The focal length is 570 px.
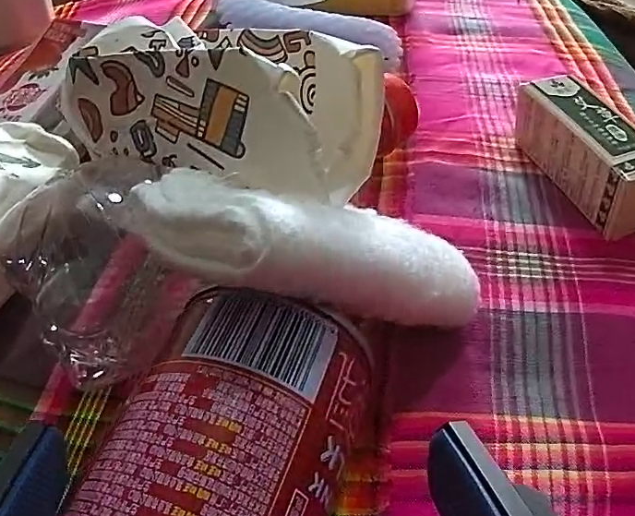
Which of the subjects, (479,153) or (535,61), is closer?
(479,153)

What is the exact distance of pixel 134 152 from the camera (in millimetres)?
143

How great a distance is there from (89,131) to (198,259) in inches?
2.40

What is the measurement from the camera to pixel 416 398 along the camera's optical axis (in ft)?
0.502

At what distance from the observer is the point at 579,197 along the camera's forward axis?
207 millimetres

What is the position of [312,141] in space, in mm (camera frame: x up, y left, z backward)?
(26, 1, -128)

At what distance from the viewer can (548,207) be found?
0.211 metres

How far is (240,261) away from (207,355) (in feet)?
0.065

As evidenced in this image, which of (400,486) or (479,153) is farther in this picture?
(479,153)

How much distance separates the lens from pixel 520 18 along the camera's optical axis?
0.357 m

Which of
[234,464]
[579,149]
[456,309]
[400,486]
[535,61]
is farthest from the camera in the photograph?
[535,61]

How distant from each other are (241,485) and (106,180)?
93 mm

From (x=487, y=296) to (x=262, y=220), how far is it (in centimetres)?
9.6

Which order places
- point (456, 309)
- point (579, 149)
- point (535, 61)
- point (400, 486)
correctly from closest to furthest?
point (400, 486) → point (456, 309) → point (579, 149) → point (535, 61)

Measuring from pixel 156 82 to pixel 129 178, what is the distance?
0.088 feet

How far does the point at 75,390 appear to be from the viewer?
0.531 ft

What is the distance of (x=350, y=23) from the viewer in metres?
0.271

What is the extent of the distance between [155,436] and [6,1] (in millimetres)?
422

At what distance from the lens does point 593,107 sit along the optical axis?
20.7cm

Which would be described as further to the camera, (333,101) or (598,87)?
(598,87)

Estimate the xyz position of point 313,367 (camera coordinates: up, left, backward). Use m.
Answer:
(-0.022, 0.001, -0.113)

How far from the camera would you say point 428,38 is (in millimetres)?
331

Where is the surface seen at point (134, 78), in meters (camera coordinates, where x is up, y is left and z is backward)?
(0.048, 0.047, -0.139)
